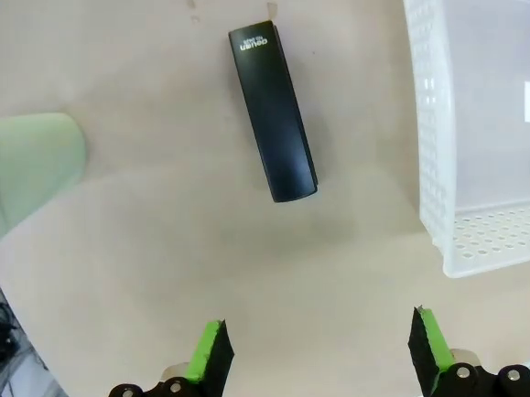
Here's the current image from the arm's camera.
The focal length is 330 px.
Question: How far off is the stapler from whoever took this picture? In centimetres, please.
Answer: Roughly 18.4 centimeters.

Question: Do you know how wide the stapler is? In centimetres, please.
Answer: Roughly 2.9 centimeters.

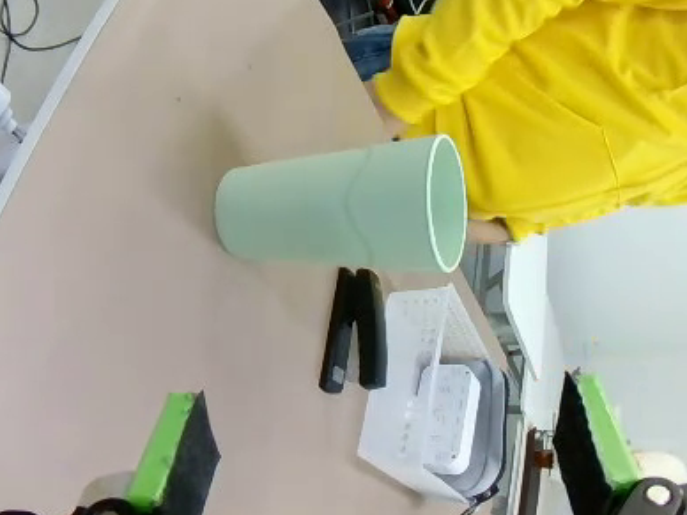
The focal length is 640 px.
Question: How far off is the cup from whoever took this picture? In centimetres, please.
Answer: Roughly 39.3 centimeters.

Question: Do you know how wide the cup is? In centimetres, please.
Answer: Roughly 7.4 centimeters.

